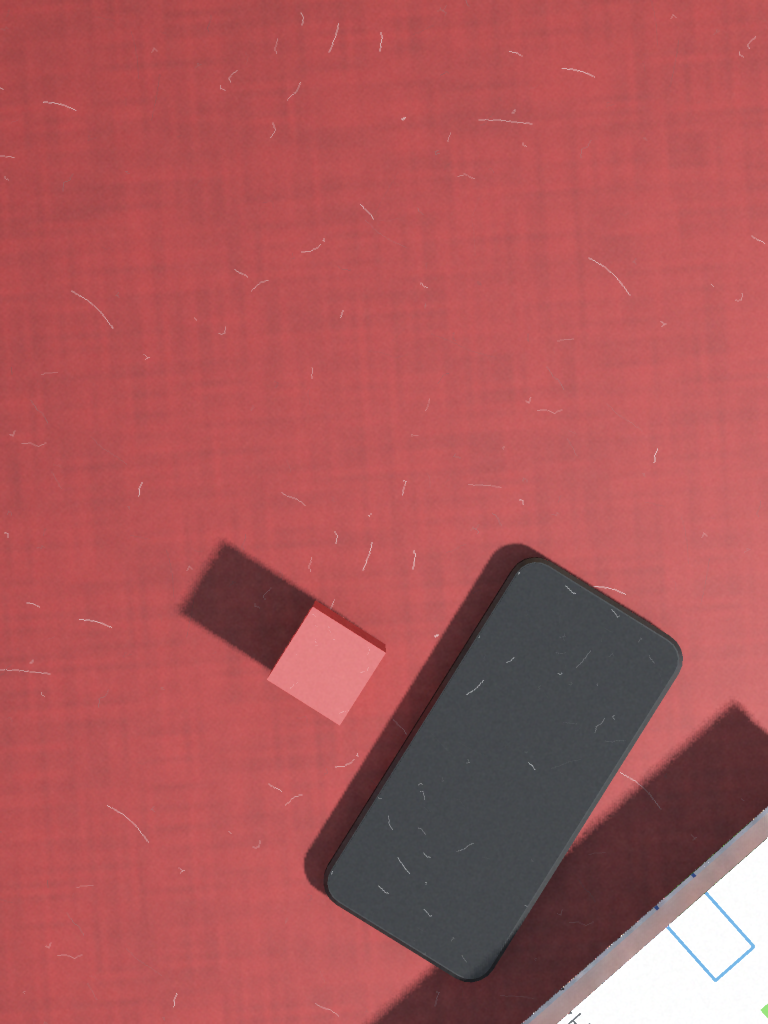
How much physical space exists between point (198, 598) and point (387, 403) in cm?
9.6

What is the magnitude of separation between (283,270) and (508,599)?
0.14 meters

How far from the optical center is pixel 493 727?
0.73m

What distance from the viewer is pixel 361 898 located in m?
0.73

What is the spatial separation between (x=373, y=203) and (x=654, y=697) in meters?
0.20

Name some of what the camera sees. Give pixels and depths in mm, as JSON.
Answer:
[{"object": "phone", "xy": [502, 769], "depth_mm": 732}]

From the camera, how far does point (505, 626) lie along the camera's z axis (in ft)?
2.40

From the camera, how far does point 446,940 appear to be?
734 mm

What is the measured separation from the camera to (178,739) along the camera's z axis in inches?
29.14

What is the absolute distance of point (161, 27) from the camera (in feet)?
2.40

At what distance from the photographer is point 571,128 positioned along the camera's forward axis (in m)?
0.73

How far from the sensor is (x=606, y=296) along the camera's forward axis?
2.411ft

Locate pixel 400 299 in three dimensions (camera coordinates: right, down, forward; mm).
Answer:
(6, -75, 735)

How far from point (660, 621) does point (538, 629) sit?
4.5 cm

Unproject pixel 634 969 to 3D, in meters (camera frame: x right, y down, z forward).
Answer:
(0.085, 0.156, 0.710)
